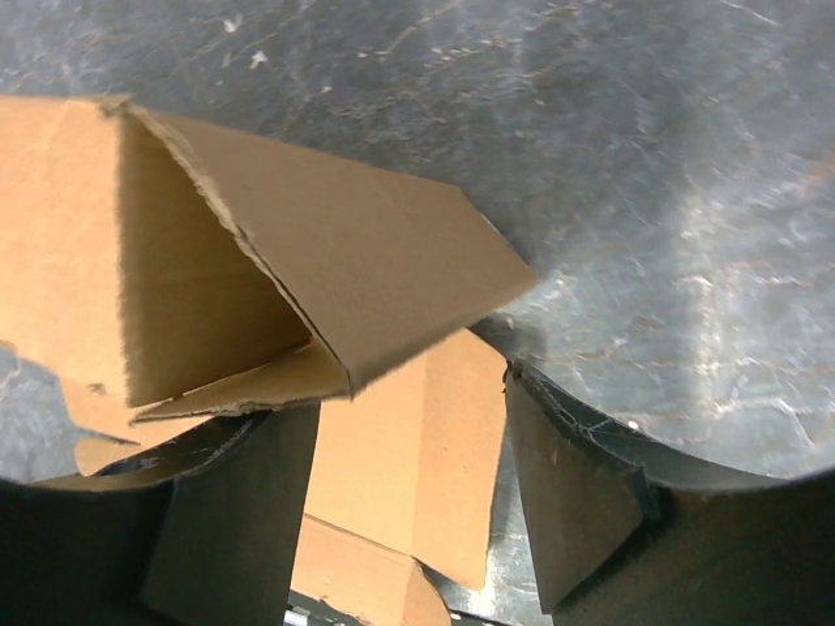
Does the cardboard at (201, 270) appear on the left or right relative to the tool tip? -> Left
Looking at this photo, what's the depth of the cardboard at (201, 270)? Give it in centimeters. -> 10.9 centimeters
